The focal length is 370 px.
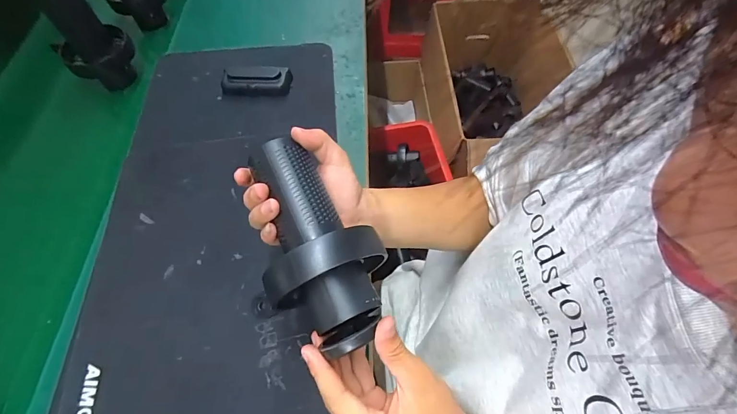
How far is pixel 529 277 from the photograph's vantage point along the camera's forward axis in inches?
11.47

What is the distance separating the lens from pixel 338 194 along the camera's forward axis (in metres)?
0.333

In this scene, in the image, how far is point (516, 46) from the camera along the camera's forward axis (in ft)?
4.870

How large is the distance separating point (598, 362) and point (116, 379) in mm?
441

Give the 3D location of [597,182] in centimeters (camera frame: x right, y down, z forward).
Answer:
(15.4, -1.6, 24.6)

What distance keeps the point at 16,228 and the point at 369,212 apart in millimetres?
898

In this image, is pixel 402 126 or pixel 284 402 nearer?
pixel 284 402

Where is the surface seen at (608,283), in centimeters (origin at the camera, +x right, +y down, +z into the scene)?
(15.3, 4.9, 23.4)

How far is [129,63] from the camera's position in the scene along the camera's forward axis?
602 mm

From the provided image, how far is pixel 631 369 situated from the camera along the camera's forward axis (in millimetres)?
219

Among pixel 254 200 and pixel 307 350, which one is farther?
pixel 254 200

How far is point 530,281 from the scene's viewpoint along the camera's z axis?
0.953ft

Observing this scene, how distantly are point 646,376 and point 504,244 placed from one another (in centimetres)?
14.3

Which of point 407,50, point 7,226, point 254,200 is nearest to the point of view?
point 254,200

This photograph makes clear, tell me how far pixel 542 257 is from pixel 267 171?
23.1 cm

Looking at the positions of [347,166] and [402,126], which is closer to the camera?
[347,166]

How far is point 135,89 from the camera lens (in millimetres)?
628

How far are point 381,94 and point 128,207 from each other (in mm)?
1288

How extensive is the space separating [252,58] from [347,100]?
0.179 meters

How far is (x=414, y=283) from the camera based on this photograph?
0.549m

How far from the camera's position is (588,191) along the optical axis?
25.1 cm

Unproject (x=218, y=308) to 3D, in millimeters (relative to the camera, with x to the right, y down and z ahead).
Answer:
(-170, 115, 415)

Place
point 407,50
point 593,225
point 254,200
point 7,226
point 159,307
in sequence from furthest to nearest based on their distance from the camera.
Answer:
point 407,50 > point 7,226 > point 159,307 > point 254,200 > point 593,225
